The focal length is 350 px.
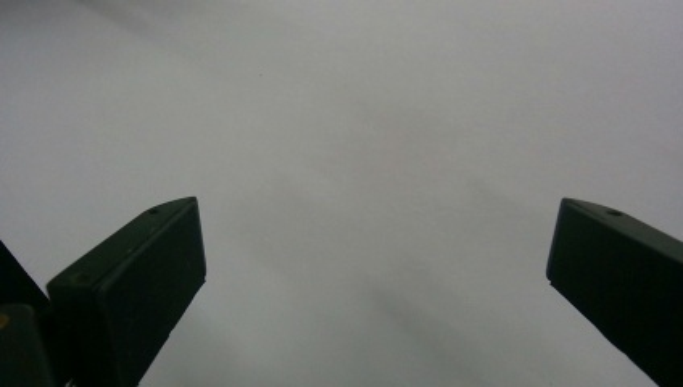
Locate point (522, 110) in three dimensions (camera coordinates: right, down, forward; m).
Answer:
(0.107, -0.049, 0.203)

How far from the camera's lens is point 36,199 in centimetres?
20.0

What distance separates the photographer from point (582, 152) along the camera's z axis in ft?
0.616

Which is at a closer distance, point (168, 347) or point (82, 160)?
point (168, 347)

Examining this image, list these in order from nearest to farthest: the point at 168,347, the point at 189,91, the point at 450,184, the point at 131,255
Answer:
the point at 131,255 < the point at 168,347 < the point at 450,184 < the point at 189,91

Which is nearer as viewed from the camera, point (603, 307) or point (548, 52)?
point (603, 307)

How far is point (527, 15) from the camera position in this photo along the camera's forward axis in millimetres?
239

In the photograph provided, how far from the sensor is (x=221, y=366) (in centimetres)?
15.2

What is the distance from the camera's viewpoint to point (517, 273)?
161 mm

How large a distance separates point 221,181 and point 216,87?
0.073 m

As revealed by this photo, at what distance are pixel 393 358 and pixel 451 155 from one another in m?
0.108

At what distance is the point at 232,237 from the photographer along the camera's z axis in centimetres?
18.0

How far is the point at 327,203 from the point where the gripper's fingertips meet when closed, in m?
0.074

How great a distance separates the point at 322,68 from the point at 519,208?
147mm

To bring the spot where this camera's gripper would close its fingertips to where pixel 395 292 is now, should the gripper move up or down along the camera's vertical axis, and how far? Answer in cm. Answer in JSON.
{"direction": "down", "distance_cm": 3.7}

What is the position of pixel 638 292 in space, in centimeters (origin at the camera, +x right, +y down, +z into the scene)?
(6.2, 2.0, 7.2)

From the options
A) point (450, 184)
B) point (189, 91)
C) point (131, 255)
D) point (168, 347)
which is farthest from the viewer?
point (189, 91)

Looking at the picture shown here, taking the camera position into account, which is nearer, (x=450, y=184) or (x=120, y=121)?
(x=450, y=184)

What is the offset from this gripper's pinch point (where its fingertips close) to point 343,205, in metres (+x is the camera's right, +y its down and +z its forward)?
(-0.007, -0.002, 0.071)

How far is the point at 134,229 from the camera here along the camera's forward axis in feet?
0.238

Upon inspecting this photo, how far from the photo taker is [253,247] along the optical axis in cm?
17.6

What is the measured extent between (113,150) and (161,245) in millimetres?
177

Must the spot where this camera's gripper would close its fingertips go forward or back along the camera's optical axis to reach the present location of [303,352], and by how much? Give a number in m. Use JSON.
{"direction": "forward", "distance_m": 0.040}

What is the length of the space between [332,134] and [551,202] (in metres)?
0.122

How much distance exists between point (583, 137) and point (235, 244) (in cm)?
19.7

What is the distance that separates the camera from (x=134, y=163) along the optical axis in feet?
0.676

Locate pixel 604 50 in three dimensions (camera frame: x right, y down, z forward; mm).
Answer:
(168, -91, 220)
